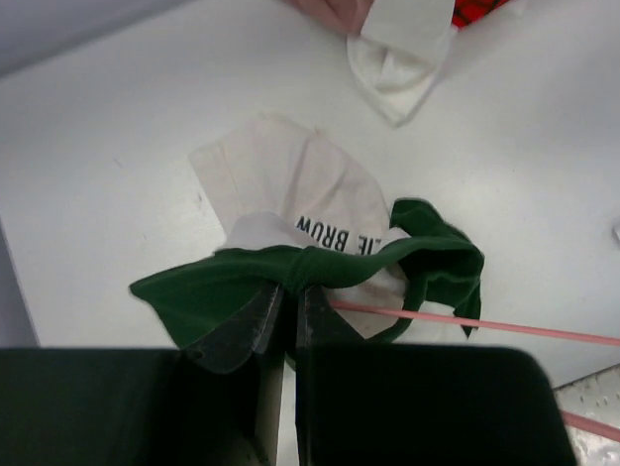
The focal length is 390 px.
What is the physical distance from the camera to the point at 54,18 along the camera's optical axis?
54.6 cm

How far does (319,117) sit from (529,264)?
353mm

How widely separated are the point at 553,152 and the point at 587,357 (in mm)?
280

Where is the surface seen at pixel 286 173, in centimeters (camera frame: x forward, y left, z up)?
(54.7, 3.3, 8.4)

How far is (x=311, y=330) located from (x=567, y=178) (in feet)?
1.882

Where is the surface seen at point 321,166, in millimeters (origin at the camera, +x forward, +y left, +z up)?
(544, -16, 93)

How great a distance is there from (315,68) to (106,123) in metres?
0.316

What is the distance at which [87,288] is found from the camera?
0.544 metres

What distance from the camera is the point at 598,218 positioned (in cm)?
52.6

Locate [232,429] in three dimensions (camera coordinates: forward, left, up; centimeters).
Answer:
(6.4, 1.3, -3.3)

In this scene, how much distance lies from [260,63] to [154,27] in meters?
0.174

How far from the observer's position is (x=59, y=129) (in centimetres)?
56.5

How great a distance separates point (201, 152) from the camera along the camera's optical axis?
21.81 inches

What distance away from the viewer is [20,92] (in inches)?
22.54

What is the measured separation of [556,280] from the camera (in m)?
0.521

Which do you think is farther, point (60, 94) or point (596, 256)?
point (60, 94)

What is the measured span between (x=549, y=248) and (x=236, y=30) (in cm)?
54.0

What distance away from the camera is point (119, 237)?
548 mm

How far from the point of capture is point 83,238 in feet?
1.804
